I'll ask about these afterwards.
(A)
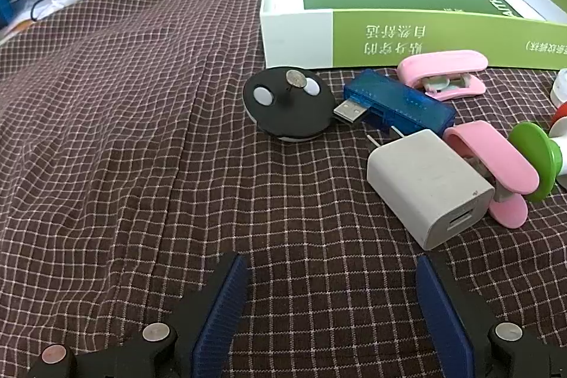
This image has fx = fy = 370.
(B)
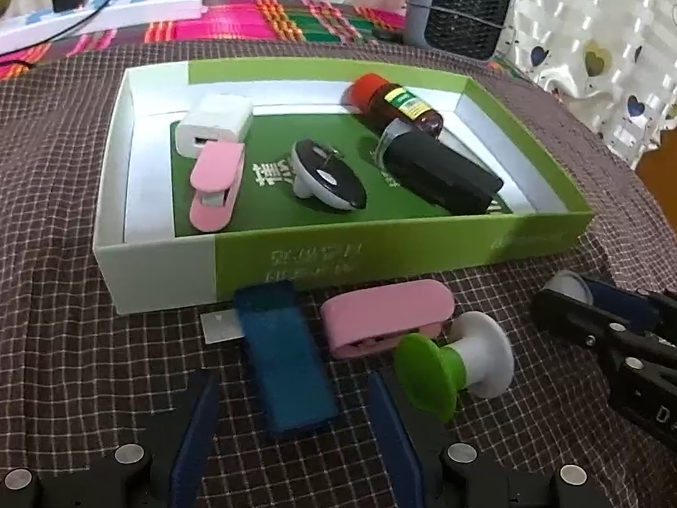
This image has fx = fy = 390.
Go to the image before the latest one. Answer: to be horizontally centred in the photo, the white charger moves left.
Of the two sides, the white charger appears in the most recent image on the left.
